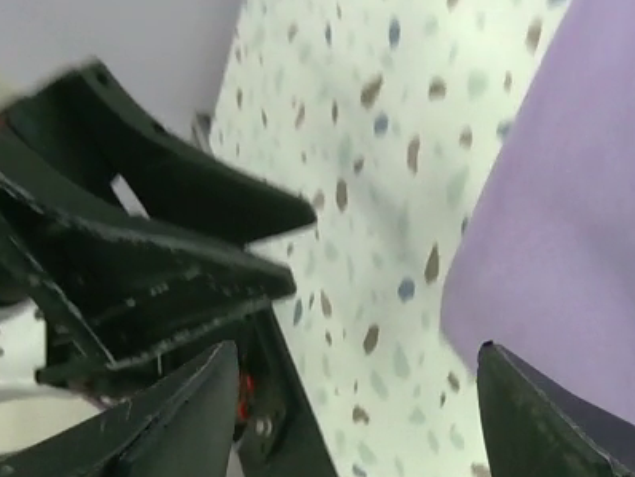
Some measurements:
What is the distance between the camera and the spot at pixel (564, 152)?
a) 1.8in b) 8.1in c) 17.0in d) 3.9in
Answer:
b)
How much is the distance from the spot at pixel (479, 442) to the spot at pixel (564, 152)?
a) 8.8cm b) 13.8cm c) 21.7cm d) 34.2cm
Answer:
b)
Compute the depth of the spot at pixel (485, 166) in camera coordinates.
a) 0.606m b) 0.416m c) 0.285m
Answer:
c)
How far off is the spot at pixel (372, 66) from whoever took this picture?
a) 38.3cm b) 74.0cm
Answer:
a)
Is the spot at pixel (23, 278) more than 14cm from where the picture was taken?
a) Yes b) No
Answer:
a)
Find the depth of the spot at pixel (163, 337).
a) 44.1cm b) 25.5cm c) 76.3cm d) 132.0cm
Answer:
b)
